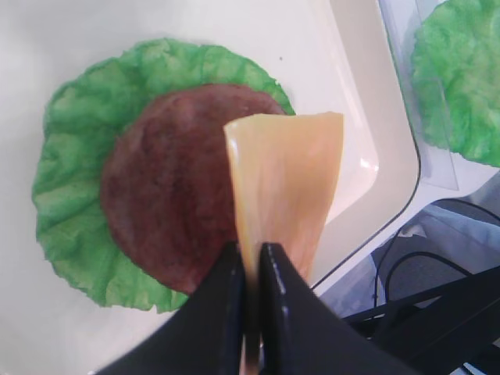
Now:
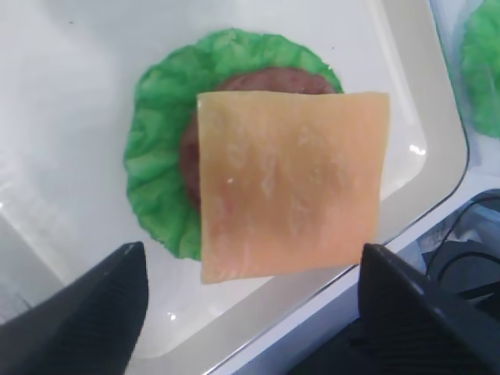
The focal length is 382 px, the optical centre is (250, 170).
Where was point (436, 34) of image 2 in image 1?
[388, 46]
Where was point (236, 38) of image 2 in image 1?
[169, 50]
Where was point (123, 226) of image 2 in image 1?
[39, 269]
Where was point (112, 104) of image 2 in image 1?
[19, 125]
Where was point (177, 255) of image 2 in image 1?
[104, 302]
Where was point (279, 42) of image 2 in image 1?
[220, 54]
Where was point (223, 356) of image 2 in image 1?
out of view
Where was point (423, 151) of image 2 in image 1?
[374, 167]
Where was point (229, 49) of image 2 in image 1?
[162, 62]
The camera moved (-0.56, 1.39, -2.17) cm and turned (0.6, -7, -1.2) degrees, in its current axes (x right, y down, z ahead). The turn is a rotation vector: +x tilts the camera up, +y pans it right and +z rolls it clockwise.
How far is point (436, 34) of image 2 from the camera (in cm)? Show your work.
Match in image 1: (388, 46)
Lens distortion: small
Without the rotation = (388, 46) rotated by (-0.6, 7, 1.2) degrees = (446, 47)
Shift in y = 47 - 34 = 13 px
Pixels from centre = 47 - 170 = -123 px
Depth = (focal length * move down - pixels from centre * move ahead) / shift = (382 * 1.39 - (-123) * (-2.17)) / 13 = (530.98 - 266.91) / 13 = 264.07 / 13 = 20.3 cm
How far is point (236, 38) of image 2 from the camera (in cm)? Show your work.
Match in image 1: (169, 50)
Lens distortion: small
Without the rotation = (169, 50) rotated by (-0.6, 7, 1.2) degrees = (219, 55)
Shift in x = 219 - 236 = -17 px
Pixels from centre = 219 - 250 = -31 px
Depth = (focal length * move right - pixels from centre * move ahead) / shift = (382 * (-0.56) - (-31) * (-2.17)) / (-17) = (-213.92 - 67.27) / (-17) = -281.19 / (-17) = 16.5 cm
